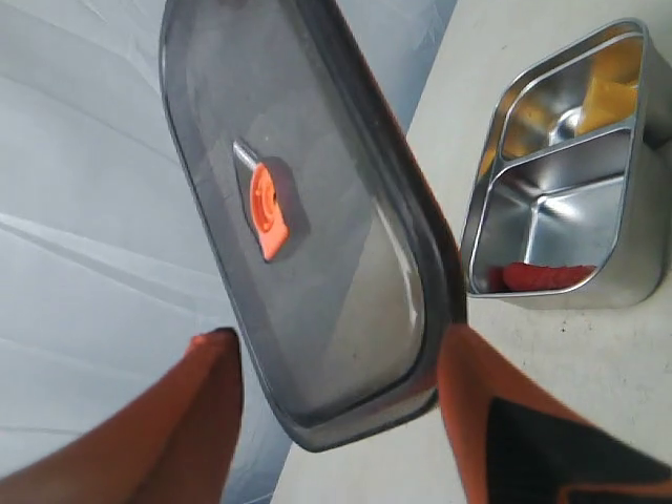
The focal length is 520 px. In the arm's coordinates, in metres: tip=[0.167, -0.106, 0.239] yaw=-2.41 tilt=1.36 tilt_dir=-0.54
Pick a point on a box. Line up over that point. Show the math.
Box: at (545, 226)
Going straight down, the gripper lands: right of the image
Error right in the image: about -0.054 m
Error up in the image: about 0.272 m
Image right, in the arm's axes = (cos(yaw), sin(yaw)) = (cos(-2.41), sin(-2.41)) = (-0.744, -0.668)
Image up, in the arm's axes = (-sin(yaw), cos(yaw)) = (0.668, -0.744)
Move = error right * image right + error up * image up = -0.054 * (-0.744, -0.668) + 0.272 * (0.668, -0.744) = (0.222, -0.166) m
Goal = tip + move = (0.167, -0.106) + (0.222, -0.166) = (0.389, -0.272) m
Length of the move = sqrt(0.222^2 + (-0.166)^2) = 0.277 m
Lined up before moving (within 0.02 m)? 0.277 >= 0.02, so no
